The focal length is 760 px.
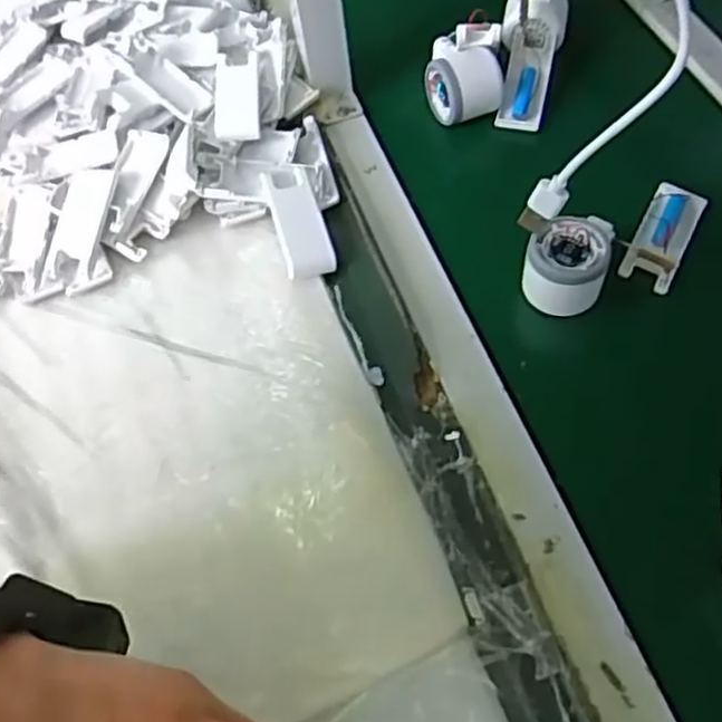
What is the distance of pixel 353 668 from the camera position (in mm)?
452

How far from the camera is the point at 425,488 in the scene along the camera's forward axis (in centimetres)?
51.1

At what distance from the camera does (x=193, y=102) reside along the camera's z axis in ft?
2.218

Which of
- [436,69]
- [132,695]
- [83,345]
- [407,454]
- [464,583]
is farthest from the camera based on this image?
[436,69]

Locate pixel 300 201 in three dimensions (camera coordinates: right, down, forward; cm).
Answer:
(-5.0, -13.3, 63.3)

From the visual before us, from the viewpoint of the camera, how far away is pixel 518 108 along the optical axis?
0.694 m

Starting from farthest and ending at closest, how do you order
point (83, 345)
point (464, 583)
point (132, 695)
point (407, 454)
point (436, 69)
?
point (436, 69) > point (83, 345) > point (407, 454) > point (464, 583) > point (132, 695)

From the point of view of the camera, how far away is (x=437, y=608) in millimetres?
464

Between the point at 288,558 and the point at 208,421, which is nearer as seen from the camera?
the point at 288,558

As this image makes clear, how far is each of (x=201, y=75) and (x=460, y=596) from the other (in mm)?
510

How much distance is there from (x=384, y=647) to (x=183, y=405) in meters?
0.227

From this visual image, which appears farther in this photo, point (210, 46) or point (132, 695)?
point (210, 46)

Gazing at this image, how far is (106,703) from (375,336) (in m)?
0.364

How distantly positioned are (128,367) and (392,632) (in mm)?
283

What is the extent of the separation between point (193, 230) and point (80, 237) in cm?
9.1

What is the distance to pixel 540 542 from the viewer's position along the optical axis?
488mm

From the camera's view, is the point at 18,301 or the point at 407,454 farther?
the point at 18,301

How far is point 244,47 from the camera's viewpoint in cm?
70.3

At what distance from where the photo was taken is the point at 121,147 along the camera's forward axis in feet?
2.171

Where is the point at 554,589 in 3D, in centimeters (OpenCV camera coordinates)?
(11.9, 14.1, 47.2)

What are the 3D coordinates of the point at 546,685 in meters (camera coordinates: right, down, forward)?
(0.107, 0.187, 0.442)

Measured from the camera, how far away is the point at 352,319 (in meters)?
0.587
